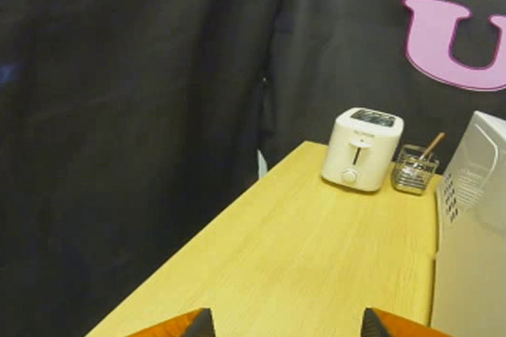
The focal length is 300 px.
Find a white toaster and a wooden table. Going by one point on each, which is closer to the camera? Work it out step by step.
White toaster: at (361, 148), depth ≈ 51.1 cm
Wooden table: at (291, 275), depth ≈ 36.8 cm
Compare the depths: 36.8 < 51.1
Closer to the camera: wooden table
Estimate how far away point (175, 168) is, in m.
0.560
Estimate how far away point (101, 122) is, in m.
0.365
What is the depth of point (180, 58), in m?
0.435
